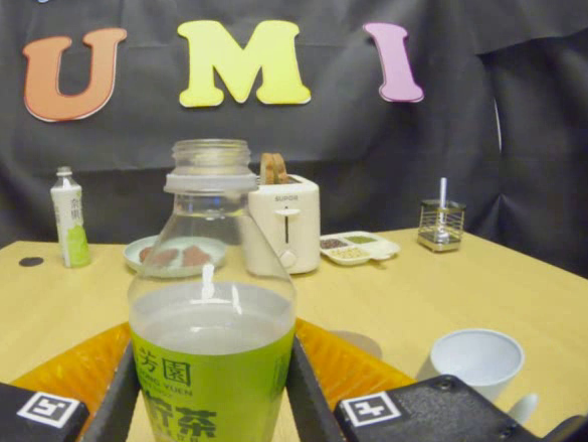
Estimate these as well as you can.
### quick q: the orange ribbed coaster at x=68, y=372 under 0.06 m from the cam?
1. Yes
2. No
2

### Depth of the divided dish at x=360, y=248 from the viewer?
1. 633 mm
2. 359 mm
1

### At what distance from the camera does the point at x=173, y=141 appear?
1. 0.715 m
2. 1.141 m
1

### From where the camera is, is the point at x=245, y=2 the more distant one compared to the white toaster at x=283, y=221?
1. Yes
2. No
1

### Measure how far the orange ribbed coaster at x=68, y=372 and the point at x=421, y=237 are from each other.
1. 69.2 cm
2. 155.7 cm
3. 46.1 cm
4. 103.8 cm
1

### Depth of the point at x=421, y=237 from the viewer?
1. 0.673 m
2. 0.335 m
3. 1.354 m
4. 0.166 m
1

